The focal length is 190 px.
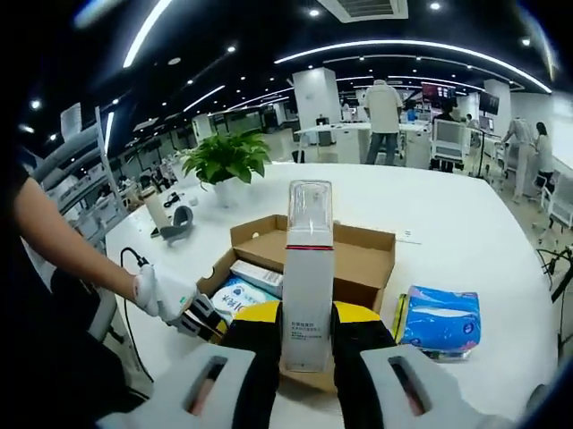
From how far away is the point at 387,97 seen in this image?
6.407 ft

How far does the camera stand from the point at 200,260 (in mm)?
483

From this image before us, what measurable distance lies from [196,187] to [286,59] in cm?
438.7

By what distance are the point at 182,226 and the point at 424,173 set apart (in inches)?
42.01

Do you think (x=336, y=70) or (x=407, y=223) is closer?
(x=407, y=223)

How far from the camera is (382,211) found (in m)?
0.55

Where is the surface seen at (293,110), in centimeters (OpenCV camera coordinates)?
(-26.0, -344.3, 530.0)

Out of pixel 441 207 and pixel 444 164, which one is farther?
pixel 444 164

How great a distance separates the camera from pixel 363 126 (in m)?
2.91

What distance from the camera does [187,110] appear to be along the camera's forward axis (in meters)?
4.73

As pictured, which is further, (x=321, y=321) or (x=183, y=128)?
(x=183, y=128)

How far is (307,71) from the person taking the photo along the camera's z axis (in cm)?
424.0

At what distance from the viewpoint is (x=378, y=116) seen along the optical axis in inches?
85.35

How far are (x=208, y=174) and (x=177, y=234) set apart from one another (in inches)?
9.36

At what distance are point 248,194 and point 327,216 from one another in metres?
0.80

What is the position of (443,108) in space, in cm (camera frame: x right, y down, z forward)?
(196.7, -152.5, 171.4)

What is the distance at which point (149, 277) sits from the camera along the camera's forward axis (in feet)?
0.49
